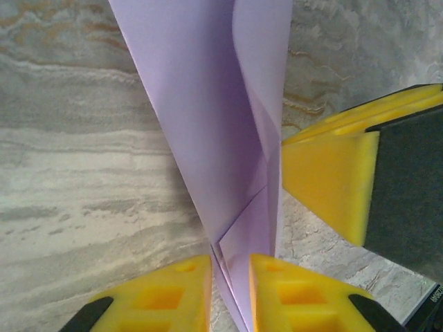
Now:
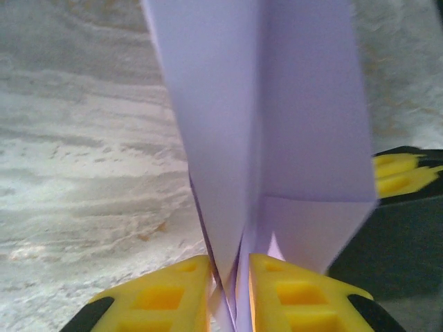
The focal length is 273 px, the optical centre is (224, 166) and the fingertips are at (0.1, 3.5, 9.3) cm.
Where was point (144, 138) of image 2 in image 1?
[111, 195]
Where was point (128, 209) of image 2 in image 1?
[99, 283]
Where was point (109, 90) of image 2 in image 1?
[60, 144]
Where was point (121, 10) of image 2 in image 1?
[68, 42]
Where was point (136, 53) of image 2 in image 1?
[93, 94]
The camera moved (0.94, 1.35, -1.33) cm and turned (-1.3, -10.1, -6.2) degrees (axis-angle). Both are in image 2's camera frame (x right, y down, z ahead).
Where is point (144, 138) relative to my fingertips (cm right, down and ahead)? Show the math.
Match in image 1: (111, 195)
Lens distortion: small
Corrected for the turn = (111, 195) rotated by (1.3, 10.1, 6.2) degrees = (162, 178)
Disparity in y = 178 - 138 = 40 px
Pixels from centre = 178 - 166 = 12 px
Depth = (focal length * move down - pixels from centre * move ahead) / disparity = (273 * 1.35 - 12 * (-1.33)) / 40 = (368.55 - (-15.96)) / 40 = 384.51 / 40 = 9.6 cm
Right of the camera = (x - centre x) * depth / focal length = (144 - 224) * 9.6 / 273 = -2.8 cm
Down from the camera = (y - centre y) * depth / focal length = (138 - 166) * 9.6 / 273 = -1.0 cm
Offset = (right, down, depth) - fingertips = (-2.8, -1.0, 9.6) - (0.1, 3.5, 9.3) = (-2.9, -4.5, 0.3) cm
Between the fingers? no
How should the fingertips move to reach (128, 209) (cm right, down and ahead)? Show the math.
Match in image 1: (99, 283)
Lens distortion: small
Corrected for the turn = (99, 283) rotated by (1.3, 10.1, 6.2) degrees = (144, 258)
Disparity in y = 258 - 209 = 49 px
Pixels from centre = 258 - 166 = 92 px
Depth = (focal length * move down - pixels from centre * move ahead) / disparity = (273 * 1.35 - 92 * (-1.33)) / 49 = (368.55 - (-122.36)) / 49 = 490.91 / 49 = 10.0 cm
Right of the camera = (x - centre x) * depth / focal length = (128 - 224) * 10.0 / 273 = -3.5 cm
Down from the camera = (y - centre y) * depth / focal length = (209 - 166) * 10.0 / 273 = 1.6 cm
Offset = (right, down, depth) - fingertips = (-3.5, 1.6, 10.0) - (0.1, 3.5, 9.3) = (-3.6, -1.9, 0.7) cm
Between the fingers? maybe
